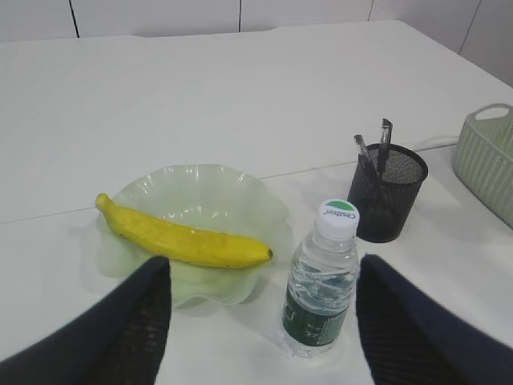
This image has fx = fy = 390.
the bottle forward separation from the fingertips along the gripper's axis (mm) = 172
the bottle lateral side vs the fingertips = right
the banana left-right offset relative to the gripper (mm) = 89 to the left
forward gripper travel left to the banana (mm) = 301
